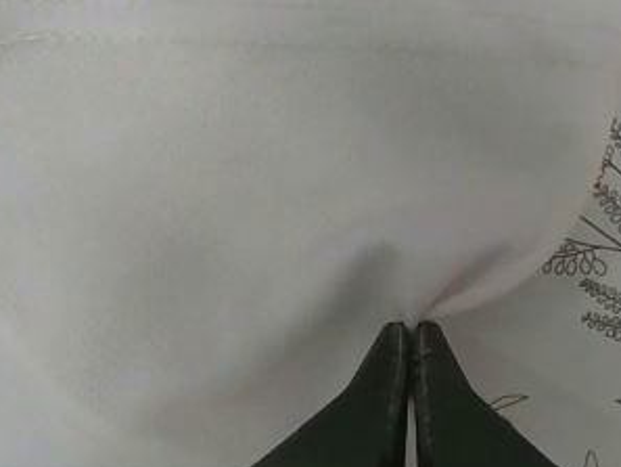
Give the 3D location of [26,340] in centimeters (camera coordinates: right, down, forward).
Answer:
(-5.4, 2.0, 16.6)

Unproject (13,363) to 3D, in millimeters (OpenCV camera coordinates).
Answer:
(-57, 25, 168)

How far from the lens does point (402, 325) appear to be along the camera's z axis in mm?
145

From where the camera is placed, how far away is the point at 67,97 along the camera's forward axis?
15.8 cm

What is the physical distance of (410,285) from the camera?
0.153 meters

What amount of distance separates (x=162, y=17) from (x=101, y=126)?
2.3 centimetres

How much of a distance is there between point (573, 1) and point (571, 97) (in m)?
0.017

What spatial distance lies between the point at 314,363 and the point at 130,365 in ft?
0.115

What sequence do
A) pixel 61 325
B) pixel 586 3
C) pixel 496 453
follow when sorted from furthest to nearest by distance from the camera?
pixel 61 325
pixel 586 3
pixel 496 453

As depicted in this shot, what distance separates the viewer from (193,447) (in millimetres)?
166

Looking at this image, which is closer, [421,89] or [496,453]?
[496,453]

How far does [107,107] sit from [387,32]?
0.053 metres

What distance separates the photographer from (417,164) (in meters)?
0.151

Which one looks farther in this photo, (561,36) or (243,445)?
(243,445)

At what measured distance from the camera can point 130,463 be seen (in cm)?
16.9

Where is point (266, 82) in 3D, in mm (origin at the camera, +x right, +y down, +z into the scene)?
(-8, -27, 152)

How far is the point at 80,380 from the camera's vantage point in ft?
0.540

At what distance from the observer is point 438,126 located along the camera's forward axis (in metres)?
0.149

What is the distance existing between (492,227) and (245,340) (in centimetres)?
5.1

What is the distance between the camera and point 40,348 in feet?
0.542

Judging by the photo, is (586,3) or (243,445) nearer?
(586,3)

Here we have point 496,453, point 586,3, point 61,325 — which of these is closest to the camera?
point 496,453

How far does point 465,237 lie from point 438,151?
0.017m
